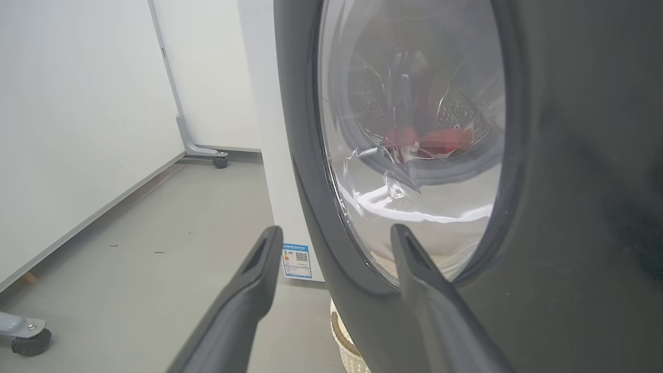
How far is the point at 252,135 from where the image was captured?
109.3cm

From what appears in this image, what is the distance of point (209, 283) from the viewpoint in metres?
0.568

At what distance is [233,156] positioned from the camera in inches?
44.57

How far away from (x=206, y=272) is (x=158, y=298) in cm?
10.2

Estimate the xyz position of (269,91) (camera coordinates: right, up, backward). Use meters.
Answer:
(-0.092, 0.141, -0.415)

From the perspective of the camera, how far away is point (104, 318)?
0.470 metres

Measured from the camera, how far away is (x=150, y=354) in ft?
1.432

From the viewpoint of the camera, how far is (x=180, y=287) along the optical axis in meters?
0.551

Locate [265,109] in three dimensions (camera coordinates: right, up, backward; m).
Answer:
(-0.102, 0.119, -0.431)

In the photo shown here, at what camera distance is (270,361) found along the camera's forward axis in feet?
1.520

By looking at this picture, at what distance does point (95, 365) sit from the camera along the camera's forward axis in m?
0.406

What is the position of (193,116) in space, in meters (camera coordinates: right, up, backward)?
(-0.545, 0.278, -1.104)

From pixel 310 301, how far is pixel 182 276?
10.99 inches

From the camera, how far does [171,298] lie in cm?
52.9
